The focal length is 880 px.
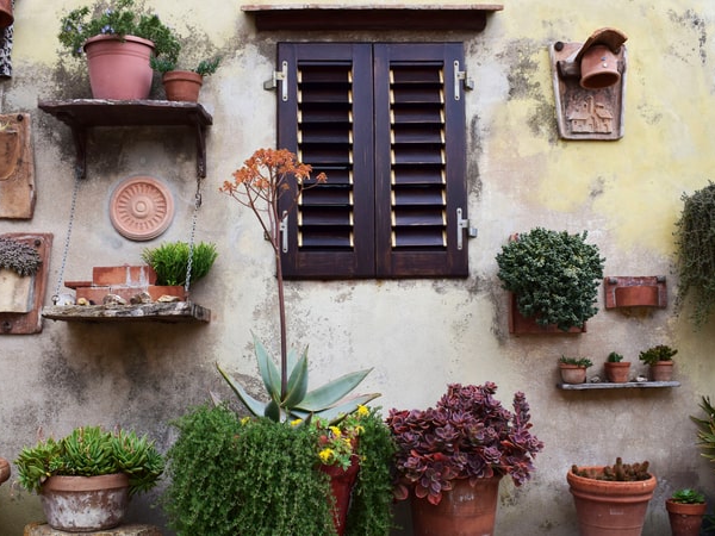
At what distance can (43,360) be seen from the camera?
5.21 m

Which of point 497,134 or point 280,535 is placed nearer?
point 280,535

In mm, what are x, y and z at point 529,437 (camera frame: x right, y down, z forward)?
(901, 888, 4605)

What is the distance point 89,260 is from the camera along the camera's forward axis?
5277mm

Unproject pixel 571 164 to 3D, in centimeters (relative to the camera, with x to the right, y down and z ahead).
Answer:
(133, -64, 548)

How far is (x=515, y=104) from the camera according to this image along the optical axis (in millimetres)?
5496

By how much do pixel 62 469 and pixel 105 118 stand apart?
2042mm

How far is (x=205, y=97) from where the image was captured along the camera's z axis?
213 inches

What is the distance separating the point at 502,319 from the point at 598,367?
0.66m

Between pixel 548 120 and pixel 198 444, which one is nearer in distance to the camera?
pixel 198 444

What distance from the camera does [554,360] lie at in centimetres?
534

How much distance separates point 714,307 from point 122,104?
3.74 meters

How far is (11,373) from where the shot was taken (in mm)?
5199

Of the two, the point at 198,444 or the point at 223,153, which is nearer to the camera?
the point at 198,444

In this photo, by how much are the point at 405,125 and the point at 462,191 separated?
53cm

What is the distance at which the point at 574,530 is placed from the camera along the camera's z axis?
5.24m

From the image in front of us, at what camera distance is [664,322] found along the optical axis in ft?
17.8

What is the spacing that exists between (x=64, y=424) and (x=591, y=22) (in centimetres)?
408

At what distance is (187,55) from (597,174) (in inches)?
104

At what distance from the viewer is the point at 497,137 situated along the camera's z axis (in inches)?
215

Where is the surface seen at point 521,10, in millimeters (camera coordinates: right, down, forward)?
(1037, -1632, 5570)
